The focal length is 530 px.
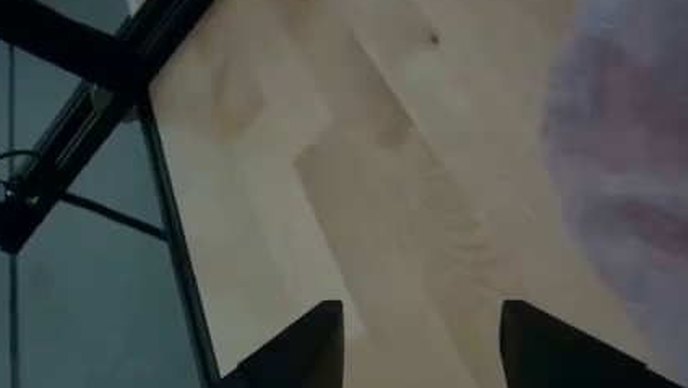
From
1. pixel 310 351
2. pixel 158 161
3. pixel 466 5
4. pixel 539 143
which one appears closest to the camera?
pixel 310 351

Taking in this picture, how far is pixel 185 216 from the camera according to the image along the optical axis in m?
0.440

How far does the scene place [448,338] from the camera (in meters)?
0.255

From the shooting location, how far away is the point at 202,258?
409 mm

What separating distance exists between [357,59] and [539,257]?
0.189m

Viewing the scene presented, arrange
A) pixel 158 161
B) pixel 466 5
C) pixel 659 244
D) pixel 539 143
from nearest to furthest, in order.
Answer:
pixel 659 244, pixel 539 143, pixel 466 5, pixel 158 161

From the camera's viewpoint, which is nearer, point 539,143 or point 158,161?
point 539,143

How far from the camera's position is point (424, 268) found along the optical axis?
0.908 ft

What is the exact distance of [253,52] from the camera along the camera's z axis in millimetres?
448

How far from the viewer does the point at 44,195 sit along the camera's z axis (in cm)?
62.7

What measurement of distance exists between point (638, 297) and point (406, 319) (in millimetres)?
113

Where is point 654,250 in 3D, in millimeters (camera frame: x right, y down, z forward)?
(128, 23, 208)

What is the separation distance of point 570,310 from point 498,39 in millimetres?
153

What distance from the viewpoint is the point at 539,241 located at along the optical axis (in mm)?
241

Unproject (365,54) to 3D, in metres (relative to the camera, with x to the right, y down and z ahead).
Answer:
(0.015, -0.092, 0.358)

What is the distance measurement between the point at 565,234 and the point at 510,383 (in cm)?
15.5

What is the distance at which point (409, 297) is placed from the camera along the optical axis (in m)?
0.277

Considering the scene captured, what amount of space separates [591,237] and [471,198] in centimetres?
6.5

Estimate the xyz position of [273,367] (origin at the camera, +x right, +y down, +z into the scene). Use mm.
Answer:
(-10, 24, 73)

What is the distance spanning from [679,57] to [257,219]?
0.885 ft

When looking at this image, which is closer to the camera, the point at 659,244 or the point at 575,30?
the point at 659,244

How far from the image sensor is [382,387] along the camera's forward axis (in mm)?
270

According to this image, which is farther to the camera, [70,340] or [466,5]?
[70,340]
